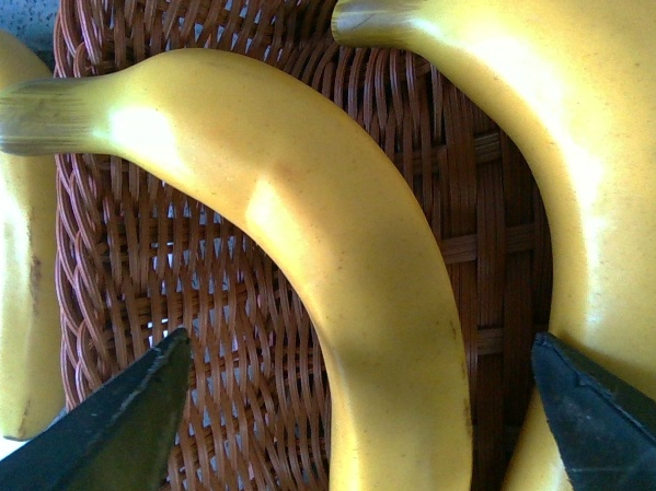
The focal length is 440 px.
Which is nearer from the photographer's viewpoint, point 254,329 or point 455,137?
point 455,137

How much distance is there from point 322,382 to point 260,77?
109mm

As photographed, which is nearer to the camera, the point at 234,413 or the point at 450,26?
the point at 450,26

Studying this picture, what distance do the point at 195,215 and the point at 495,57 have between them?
0.323 ft

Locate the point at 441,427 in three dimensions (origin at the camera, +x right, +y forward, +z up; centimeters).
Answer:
(2.5, 9.6, -4.0)

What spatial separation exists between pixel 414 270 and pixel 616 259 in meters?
0.041

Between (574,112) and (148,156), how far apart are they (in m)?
0.096

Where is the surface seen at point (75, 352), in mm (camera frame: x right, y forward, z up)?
(-72, 123, -31)

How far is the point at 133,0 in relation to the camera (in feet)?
0.381

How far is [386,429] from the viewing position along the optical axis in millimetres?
96

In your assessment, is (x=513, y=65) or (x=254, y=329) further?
(x=254, y=329)

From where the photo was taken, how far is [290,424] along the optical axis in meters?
0.161

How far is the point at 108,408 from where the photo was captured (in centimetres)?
7.1

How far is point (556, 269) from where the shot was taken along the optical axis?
0.344ft

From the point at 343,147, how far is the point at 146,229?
7.0 cm

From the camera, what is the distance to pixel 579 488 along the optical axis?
0.084 metres

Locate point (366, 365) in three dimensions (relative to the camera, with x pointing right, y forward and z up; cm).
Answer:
(0.8, 9.5, -2.6)

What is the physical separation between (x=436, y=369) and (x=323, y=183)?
0.047 meters

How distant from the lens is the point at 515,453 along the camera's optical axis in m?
0.111

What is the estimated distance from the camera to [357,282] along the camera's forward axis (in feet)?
0.307

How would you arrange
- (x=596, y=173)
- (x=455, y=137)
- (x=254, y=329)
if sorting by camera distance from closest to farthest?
(x=596, y=173) < (x=455, y=137) < (x=254, y=329)

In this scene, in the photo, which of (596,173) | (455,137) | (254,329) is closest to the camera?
(596,173)

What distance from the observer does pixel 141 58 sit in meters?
0.122
